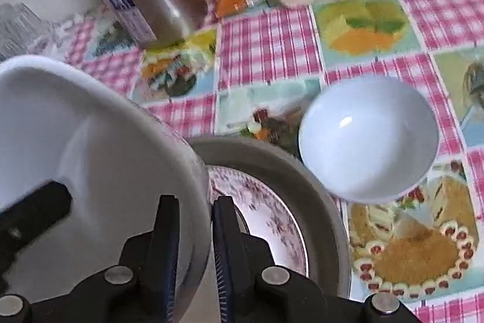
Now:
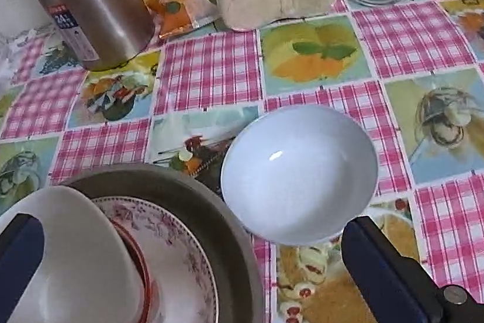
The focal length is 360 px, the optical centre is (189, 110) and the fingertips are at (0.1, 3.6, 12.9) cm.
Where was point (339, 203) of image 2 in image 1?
[405, 164]
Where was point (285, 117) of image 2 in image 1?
[350, 87]
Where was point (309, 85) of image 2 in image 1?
[364, 58]
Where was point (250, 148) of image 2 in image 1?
[321, 116]
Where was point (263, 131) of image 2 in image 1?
[332, 100]
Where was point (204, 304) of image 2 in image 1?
[292, 261]
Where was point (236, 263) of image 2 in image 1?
[321, 221]
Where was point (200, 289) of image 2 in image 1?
[286, 247]
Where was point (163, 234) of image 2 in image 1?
[246, 199]
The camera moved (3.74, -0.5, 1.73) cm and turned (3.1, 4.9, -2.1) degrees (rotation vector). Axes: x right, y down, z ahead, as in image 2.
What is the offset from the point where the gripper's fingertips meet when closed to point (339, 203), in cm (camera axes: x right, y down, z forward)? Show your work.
In image 1: (405, 164)
Lens distortion: too large to triangulate
Depth by eye ≈ 24.8 cm
Right of the camera ≈ 11.3 cm
Down from the camera ≈ 6.9 cm
From the fingertips = (right, down, depth) − fingertips = (11.3, 6.9, 24.8) − (0.1, 3.6, 12.9) = (11.2, 3.3, 11.9) cm
Is that point where the fingertips would close? no
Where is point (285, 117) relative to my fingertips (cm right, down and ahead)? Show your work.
In image 1: (350, 87)
Lens distortion: too large to triangulate
Depth by eye ≈ 27.8 cm
Right of the camera ≈ 7.6 cm
Down from the camera ≈ 0.5 cm
From the fingertips = (right, down, depth) − fingertips = (7.6, 0.5, 27.8) − (0.1, 3.6, 12.9) = (7.5, -3.1, 14.9) cm
Is that point where the fingertips would close? no
